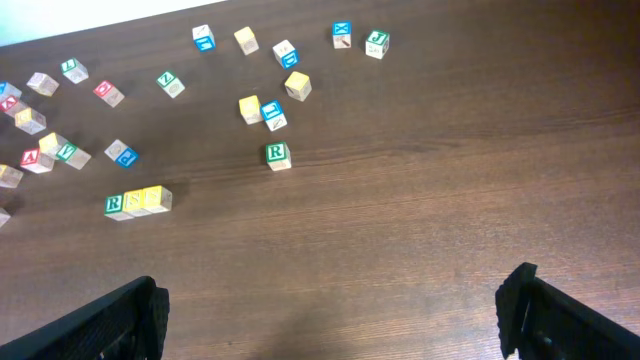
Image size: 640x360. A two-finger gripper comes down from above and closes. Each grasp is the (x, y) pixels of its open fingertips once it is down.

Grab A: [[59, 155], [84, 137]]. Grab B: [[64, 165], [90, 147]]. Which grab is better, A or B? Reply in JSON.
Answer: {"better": "B", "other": "slips"}

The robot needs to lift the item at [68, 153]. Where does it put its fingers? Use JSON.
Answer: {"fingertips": [[68, 168], [87, 148]]}

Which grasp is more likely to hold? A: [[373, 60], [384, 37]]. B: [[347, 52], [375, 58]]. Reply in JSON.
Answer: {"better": "A", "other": "slips"}

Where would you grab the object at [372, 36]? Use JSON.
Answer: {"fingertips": [[363, 44], [392, 52]]}

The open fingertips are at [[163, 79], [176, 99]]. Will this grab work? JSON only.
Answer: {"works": true}

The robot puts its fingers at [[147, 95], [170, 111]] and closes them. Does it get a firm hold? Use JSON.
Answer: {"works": false, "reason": "misses"}

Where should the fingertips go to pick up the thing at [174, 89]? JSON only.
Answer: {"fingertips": [[162, 98], [185, 78]]}

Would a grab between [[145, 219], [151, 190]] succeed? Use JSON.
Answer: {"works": true}

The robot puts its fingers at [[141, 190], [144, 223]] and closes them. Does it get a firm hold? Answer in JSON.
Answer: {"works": true}

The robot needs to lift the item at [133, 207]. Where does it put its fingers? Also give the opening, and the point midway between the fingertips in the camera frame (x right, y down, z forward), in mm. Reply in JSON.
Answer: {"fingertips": [[156, 181], [160, 225]], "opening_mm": 77, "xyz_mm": [-246, 37, 502]}

